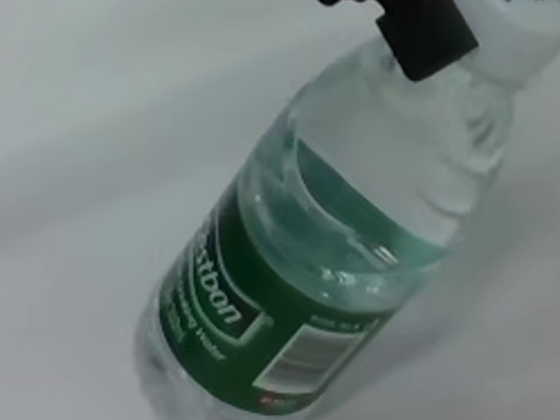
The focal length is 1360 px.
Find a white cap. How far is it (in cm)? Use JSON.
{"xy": [518, 7], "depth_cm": 35.0}
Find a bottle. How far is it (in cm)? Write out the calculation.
Pixel: (347, 205)
Edges: (272, 129), (440, 261)
Span in pixels = √((440 - 272)² + (261 - 129)²) = 214 px
Physical span ≈ 5.9 cm
Depth = focal length · physical span / span in pixels = 1360 · 5.9 / 214 = 37.5 cm
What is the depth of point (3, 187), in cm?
58.8
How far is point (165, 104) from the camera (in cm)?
62.2
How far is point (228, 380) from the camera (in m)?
0.391
